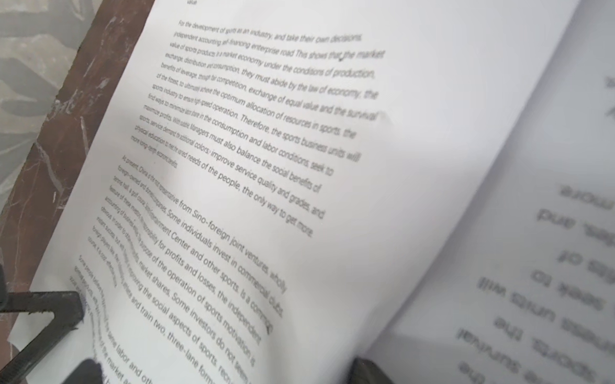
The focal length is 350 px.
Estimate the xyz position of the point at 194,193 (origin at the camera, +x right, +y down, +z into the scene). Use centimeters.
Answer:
(-5.2, 0.1, 15.5)

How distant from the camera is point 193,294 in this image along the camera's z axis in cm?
13.9

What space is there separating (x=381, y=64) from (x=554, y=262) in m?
0.07

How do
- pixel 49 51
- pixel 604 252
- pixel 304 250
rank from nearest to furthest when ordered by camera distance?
pixel 604 252
pixel 304 250
pixel 49 51

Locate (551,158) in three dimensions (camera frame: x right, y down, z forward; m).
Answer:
(0.054, -0.008, 0.098)

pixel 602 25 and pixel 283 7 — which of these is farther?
pixel 283 7

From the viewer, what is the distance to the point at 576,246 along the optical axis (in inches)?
3.59

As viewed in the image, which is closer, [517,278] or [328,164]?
[517,278]

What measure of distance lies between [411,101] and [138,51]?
191mm

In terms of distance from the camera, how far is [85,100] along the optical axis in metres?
0.25

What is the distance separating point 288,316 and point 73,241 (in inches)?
6.43

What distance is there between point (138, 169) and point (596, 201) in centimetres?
18.0

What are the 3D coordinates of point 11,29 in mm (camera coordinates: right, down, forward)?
(-304, -159, 301)

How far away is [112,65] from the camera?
0.791 feet

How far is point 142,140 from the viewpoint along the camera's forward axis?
0.620 feet

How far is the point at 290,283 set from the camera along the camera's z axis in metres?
0.12

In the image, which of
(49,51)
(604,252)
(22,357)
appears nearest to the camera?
(604,252)

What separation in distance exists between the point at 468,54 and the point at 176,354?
0.14 meters

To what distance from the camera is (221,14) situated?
0.597ft

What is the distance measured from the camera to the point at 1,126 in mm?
323

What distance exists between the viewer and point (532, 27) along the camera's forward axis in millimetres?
107

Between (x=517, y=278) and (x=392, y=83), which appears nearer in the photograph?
(x=517, y=278)

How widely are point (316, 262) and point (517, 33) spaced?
8.0 cm
